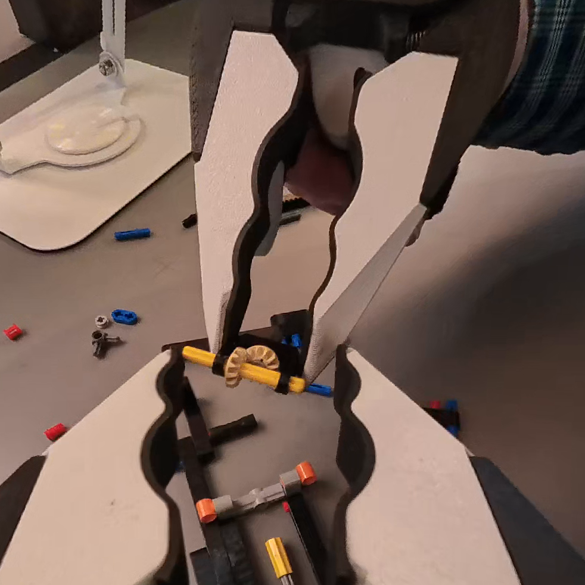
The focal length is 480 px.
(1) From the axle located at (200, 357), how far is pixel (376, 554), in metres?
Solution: 0.093
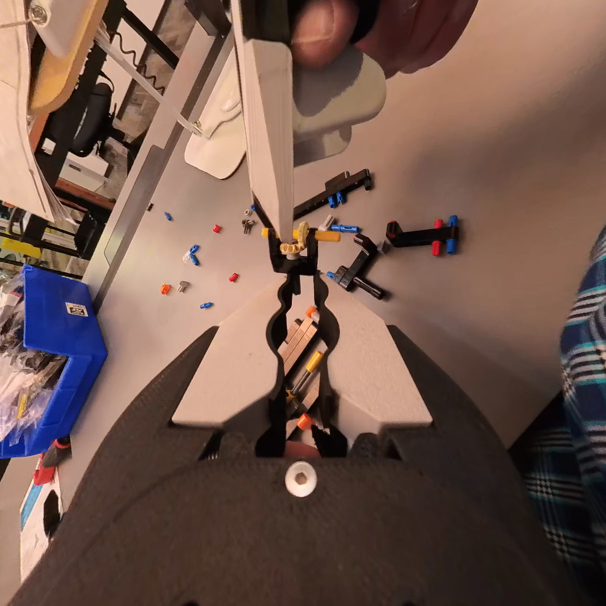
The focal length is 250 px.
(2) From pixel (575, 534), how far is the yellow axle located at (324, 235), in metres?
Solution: 0.168
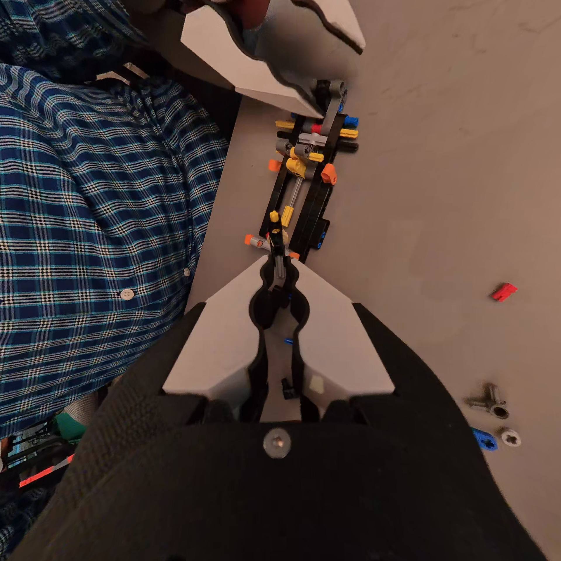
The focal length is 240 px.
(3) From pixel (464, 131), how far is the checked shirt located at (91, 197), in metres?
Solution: 0.277
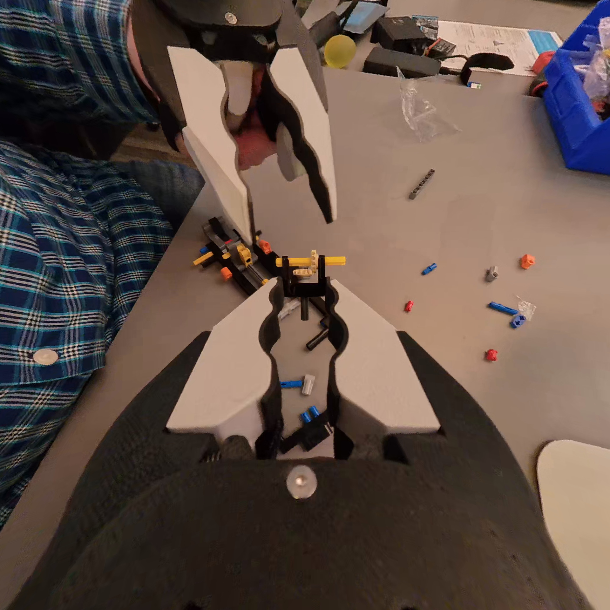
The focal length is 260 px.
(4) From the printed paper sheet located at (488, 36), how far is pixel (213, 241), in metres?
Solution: 0.765
